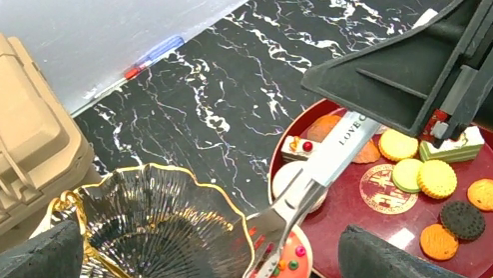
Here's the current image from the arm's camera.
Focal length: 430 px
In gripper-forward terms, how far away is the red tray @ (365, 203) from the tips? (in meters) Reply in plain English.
Only counting the approach direction, the red tray is forward of the fingertip plane by 0.24 m.
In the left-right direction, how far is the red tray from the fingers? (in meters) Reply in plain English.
In the left-right direction, the red tray is displaced from the claw by 0.19 m to the right.
